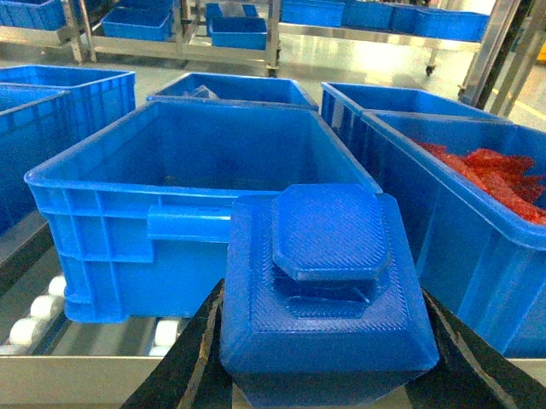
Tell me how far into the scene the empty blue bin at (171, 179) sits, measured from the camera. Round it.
28 in
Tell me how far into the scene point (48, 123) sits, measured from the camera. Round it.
24 in
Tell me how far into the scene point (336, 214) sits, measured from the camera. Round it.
3 in
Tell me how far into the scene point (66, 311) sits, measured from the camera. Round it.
14 in
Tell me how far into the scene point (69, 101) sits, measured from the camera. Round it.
27 in
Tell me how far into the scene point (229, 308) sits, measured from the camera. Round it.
3 in
